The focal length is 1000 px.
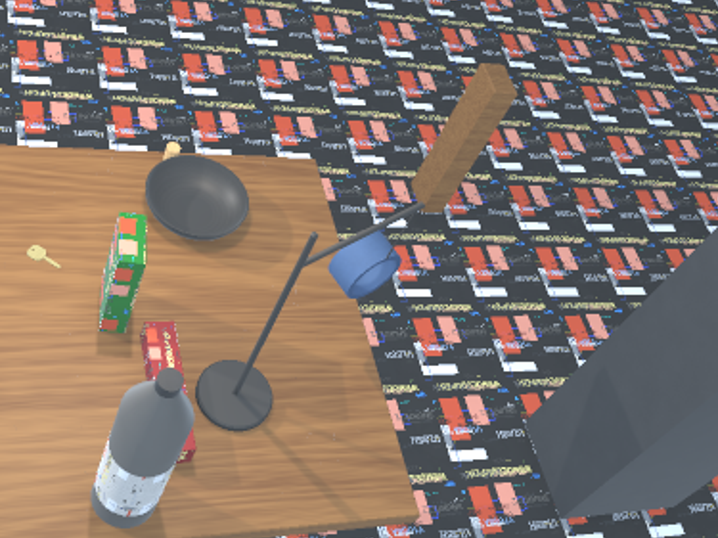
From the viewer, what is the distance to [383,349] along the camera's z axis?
8.749 feet

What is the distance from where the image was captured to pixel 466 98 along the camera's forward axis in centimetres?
278.5

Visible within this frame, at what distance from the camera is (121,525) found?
4.226ft

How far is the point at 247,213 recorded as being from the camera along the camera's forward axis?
1.696m

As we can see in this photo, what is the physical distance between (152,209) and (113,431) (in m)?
0.500

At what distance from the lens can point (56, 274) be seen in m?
1.490

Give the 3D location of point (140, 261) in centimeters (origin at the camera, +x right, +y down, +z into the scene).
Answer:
(-29.6, -1.0, 134.2)

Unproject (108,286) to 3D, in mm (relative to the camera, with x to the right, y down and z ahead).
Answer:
(-357, 25, 1408)

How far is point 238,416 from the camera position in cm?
143.9

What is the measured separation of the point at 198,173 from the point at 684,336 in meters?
1.102

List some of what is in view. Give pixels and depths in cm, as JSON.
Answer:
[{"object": "box", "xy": [123, 272], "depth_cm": 135.1}, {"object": "bottle", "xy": [142, 450], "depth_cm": 113.1}, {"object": "bowl", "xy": [196, 198], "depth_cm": 167.1}]

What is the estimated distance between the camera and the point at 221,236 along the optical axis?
1592mm

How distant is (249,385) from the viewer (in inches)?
58.13

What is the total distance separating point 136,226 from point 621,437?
4.548 feet
